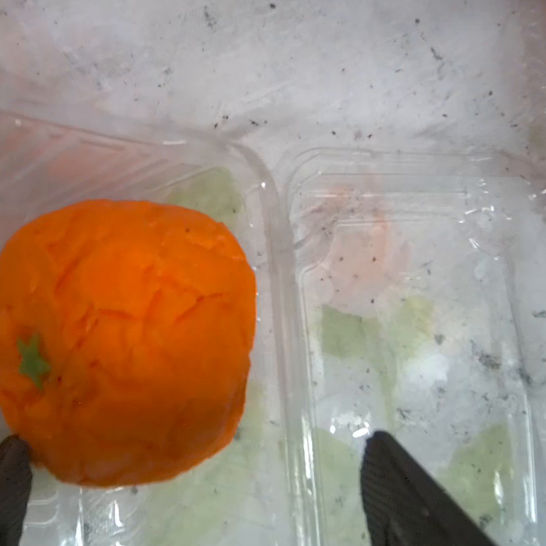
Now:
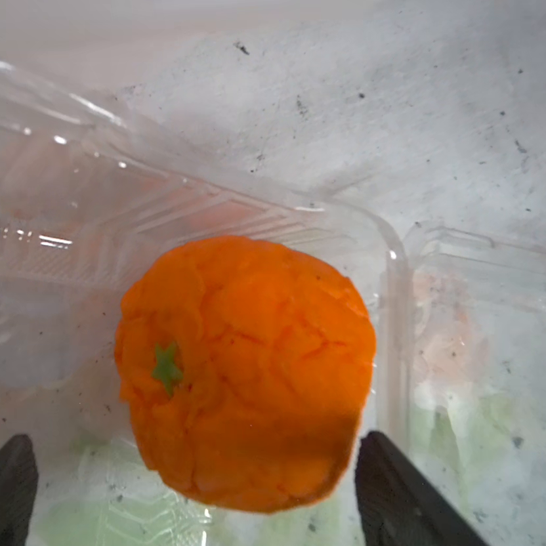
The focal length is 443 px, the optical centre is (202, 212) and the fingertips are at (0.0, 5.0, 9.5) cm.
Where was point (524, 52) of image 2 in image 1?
out of view
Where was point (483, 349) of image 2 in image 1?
[404, 252]
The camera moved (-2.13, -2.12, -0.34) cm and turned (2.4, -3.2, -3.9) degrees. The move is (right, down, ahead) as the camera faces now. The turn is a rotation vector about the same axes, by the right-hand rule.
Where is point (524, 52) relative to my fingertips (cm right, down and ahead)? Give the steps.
Same point in image 1: out of view, so can't triangulate
Depth ≈ 19.1 cm
Right of the camera ≈ 14.0 cm
Down from the camera ≈ -6.4 cm
Offset = (right, down, depth) - fingertips = (14.0, -6.4, 19.1) - (0.0, 5.0, 9.5) = (14.0, -11.4, 9.6) cm
Is that point where the fingertips would close? no
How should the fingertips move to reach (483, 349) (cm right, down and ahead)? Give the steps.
Same point in image 1: (404, 252)
Lens distortion: small, but non-square pixels can throw off triangulation
Depth ≈ 16.6 cm
Right of the camera ≈ 10.6 cm
Down from the camera ≈ 4.8 cm
Offset = (right, down, depth) - fingertips = (10.6, 4.8, 16.6) - (0.0, 5.0, 9.5) = (10.6, -0.2, 7.1) cm
Is that point where the fingertips would close? no
